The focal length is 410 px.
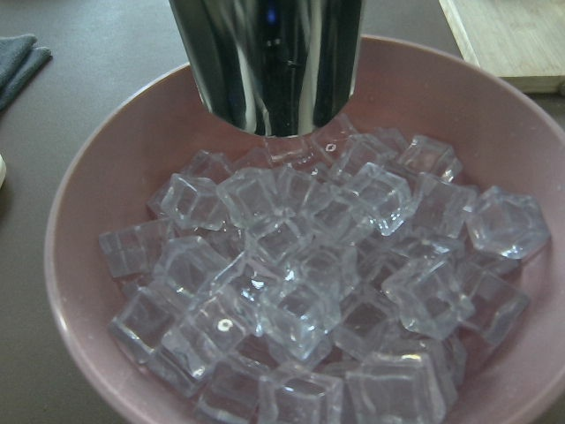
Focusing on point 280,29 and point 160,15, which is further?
point 160,15

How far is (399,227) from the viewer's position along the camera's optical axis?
0.663 feet

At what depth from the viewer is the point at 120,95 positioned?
36.1 cm

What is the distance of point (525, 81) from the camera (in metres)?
0.316

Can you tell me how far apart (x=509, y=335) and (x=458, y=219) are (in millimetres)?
55

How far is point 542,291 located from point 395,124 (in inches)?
4.32

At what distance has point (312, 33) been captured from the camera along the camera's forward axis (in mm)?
121

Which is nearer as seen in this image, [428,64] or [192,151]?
[428,64]

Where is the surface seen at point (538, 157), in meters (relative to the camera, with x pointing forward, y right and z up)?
(0.184, 0.115, 0.026)

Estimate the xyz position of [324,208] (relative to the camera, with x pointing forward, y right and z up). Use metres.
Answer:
(0.208, 0.021, 0.003)

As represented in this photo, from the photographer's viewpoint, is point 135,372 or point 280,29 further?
point 135,372

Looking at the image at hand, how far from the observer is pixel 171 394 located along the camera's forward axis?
0.536 feet

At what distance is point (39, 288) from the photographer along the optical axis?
25.3cm

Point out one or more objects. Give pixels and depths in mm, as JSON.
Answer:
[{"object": "ice", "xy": [309, 283], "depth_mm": 183}, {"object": "scoop", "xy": [269, 62], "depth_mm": 127}]

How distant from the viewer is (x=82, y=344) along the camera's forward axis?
131 mm

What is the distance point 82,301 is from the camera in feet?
0.525

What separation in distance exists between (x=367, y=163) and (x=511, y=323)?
0.100 m

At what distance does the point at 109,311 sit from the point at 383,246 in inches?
5.01
